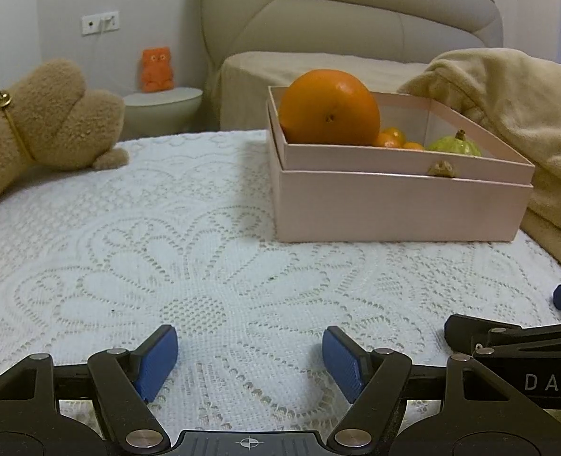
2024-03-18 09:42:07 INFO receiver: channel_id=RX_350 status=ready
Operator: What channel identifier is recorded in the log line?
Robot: The recorded channel identifier is RX_350.
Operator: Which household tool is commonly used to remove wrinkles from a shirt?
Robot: A clothes iron.
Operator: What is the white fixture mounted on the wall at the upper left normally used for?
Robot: It is normally used to supply electricity to devices that are plugged into it.
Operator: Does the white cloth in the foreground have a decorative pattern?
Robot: Yes, it does.
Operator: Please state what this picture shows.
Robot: The picture shows a pale pink box of fruit on a white patterned cloth, with a tan plush toy to the left, a beige blanket to the right and black gripper parts in the foreground.
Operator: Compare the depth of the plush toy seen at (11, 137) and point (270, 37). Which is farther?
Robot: Point (270, 37)
